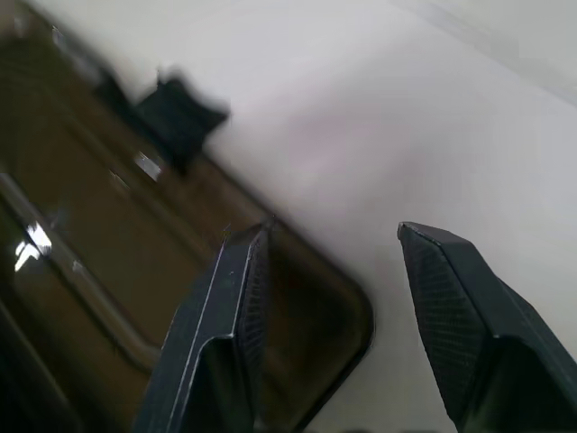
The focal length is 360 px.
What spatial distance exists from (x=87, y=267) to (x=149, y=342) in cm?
3.4

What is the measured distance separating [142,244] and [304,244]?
52 mm

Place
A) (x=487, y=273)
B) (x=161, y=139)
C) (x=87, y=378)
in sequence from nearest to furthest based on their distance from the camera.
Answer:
1. (x=487, y=273)
2. (x=87, y=378)
3. (x=161, y=139)

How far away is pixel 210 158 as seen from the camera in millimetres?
122

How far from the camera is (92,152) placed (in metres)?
0.128

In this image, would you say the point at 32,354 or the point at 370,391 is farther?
the point at 32,354

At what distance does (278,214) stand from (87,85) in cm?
9.4

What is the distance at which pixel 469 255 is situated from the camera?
0.072 meters

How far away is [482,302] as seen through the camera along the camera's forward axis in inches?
2.42

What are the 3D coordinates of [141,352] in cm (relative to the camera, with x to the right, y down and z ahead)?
(-4.1, 3.9, 10.0)

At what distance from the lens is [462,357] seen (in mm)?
65

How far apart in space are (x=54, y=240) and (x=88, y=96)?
0.188 ft

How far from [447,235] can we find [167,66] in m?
0.119

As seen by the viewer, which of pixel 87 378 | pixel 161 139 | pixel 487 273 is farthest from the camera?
pixel 161 139

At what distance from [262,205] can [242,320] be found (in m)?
0.055

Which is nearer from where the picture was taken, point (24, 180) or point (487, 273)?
point (487, 273)

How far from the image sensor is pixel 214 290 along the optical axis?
2.66 inches

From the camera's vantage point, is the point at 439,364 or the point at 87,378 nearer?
the point at 439,364

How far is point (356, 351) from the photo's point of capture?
0.287 ft

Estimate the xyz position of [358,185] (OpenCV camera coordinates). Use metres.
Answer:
(0.024, -0.010, 0.114)

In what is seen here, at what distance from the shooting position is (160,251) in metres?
0.113

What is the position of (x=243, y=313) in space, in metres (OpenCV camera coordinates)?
(-0.007, 0.018, 0.065)

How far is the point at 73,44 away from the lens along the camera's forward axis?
0.147m
